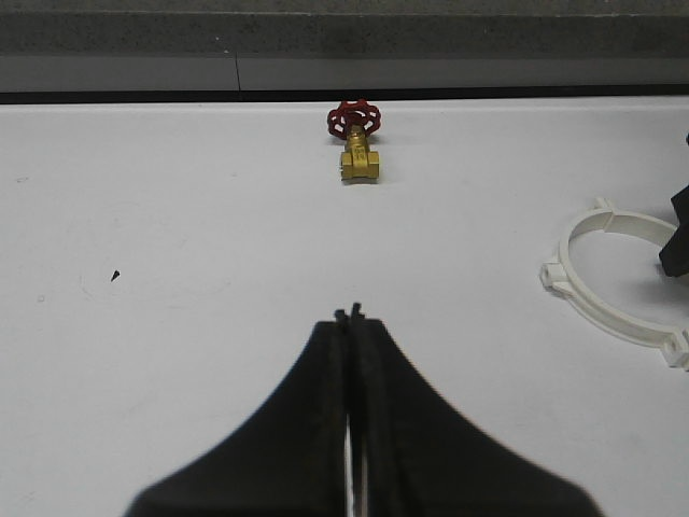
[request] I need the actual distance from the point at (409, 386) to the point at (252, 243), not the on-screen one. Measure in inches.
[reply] 13.8 in.
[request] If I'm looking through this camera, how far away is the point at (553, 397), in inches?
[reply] 13.6 in.
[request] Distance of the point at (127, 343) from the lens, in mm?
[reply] 363 mm.
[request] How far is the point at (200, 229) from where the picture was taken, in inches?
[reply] 17.2 in.
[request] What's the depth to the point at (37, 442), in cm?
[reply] 31.6 cm.
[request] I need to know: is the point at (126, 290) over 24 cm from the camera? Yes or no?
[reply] Yes.
